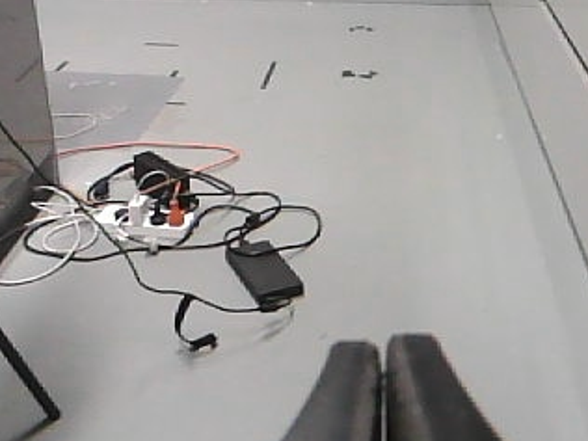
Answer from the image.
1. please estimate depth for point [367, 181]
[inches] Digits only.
91.1
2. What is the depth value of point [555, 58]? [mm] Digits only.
2138
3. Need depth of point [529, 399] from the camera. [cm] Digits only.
155.2
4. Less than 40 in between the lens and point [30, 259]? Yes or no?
no
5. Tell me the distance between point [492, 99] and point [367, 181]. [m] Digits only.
0.702
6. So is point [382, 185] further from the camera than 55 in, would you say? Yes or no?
yes
